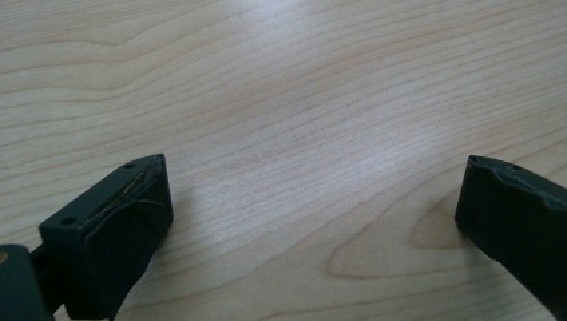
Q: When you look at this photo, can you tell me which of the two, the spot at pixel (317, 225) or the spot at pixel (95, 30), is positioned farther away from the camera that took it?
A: The spot at pixel (95, 30)
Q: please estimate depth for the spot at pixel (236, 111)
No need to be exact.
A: 11cm
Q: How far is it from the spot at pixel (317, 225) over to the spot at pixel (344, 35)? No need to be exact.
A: 9cm
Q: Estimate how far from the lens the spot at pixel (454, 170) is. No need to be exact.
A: 10cm
